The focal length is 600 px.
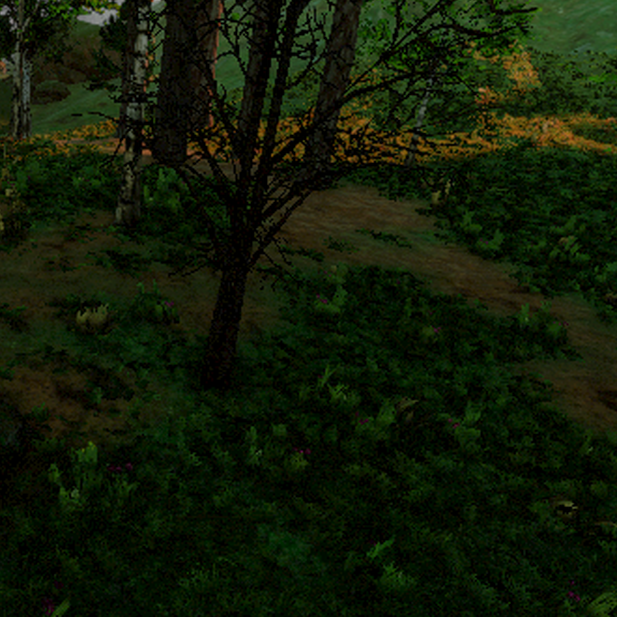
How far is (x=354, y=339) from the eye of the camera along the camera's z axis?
25.3ft

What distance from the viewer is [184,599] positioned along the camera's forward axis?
3.43 metres

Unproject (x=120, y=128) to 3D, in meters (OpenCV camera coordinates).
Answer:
(-7.39, -6.86, 23.88)

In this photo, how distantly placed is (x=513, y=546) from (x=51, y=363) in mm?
4470

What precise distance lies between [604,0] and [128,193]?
39000 mm

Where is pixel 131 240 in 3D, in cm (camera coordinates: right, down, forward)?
(-286, -107, 961)

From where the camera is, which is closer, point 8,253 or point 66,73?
point 8,253

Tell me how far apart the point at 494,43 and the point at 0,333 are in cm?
1466

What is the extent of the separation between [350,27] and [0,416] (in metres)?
13.7

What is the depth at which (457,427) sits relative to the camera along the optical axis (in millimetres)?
5814

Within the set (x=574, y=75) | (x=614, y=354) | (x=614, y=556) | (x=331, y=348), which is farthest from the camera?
(x=574, y=75)

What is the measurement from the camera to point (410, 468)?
5172mm

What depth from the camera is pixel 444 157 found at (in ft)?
69.6

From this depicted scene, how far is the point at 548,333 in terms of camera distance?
9034 millimetres

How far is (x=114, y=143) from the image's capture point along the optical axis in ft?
72.2

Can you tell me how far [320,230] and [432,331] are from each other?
17.1 ft

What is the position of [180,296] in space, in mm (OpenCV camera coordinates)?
(-1710, -145, 7897)

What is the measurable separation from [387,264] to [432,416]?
5494 mm

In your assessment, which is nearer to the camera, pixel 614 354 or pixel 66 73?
pixel 614 354

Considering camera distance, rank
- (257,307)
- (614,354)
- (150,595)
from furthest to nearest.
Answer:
(614,354) > (257,307) > (150,595)

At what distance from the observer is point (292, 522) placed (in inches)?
170

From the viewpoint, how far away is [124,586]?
3438 millimetres

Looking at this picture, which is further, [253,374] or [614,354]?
[614,354]
